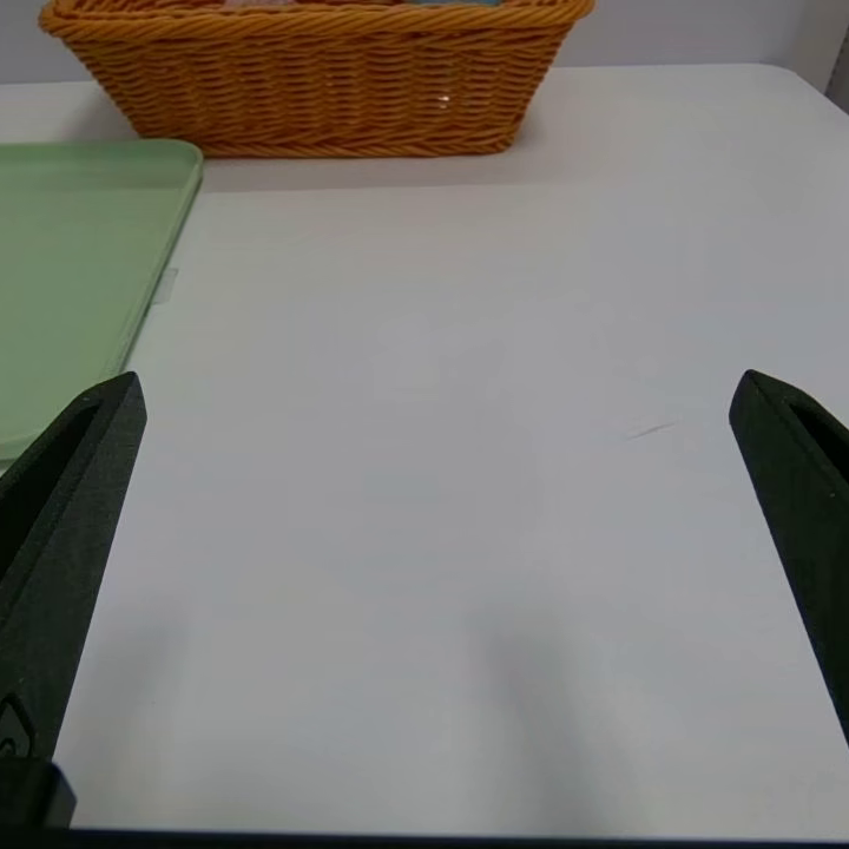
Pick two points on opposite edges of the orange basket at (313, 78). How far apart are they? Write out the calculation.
Physical span ≈ 24.2 cm
Opposite edges: (96, 79), (541, 79)
Span in the image = 541 - 96 = 445 px
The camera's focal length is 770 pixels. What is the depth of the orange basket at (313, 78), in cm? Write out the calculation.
Depth = focal length × physical span / span in the image = 770 × 24.2 / 445 = 41.9 cm
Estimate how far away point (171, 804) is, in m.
0.181
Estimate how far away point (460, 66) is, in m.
0.399
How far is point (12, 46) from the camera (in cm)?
56.8
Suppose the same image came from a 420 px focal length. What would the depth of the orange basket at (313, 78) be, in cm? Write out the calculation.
Depth = focal length × physical span / span in the image = 420 × 24.2 / 445 = 22.8 cm
